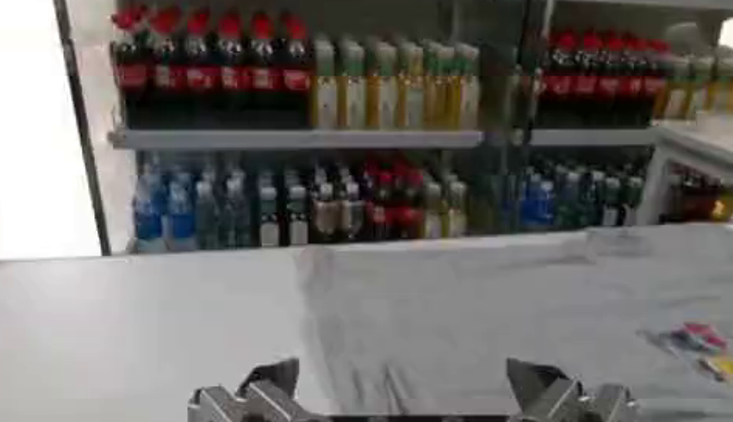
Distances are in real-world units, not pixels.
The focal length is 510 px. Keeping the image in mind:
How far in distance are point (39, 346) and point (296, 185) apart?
38.55 inches

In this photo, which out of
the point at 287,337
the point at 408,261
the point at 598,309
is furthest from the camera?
the point at 408,261

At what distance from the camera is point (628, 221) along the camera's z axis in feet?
5.011

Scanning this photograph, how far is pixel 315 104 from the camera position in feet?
4.111

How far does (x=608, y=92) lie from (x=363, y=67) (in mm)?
676

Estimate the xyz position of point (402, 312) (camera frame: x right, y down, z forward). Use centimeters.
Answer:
(3.0, 8.6, 42.9)

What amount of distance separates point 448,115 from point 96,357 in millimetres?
1107

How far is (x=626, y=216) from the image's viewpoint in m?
1.517

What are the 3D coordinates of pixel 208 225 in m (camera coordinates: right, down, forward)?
(-0.394, 0.038, 1.280)

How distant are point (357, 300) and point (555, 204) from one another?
117.5 cm

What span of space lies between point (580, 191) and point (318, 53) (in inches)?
32.63

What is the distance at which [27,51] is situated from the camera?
5.320 feet

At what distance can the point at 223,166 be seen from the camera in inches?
54.66

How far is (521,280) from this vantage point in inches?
19.27

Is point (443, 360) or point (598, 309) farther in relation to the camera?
point (598, 309)

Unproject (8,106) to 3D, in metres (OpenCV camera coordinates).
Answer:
(-1.145, -0.332, 1.665)

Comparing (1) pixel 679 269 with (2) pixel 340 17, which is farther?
(2) pixel 340 17

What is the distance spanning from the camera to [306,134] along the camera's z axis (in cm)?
123.8

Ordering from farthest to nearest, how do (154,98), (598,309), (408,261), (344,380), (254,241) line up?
(254,241) → (154,98) → (408,261) → (598,309) → (344,380)

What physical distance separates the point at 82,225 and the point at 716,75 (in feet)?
6.867

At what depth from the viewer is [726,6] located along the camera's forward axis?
139.3 centimetres

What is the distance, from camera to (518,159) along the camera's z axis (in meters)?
1.278

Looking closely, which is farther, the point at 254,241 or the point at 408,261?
the point at 254,241
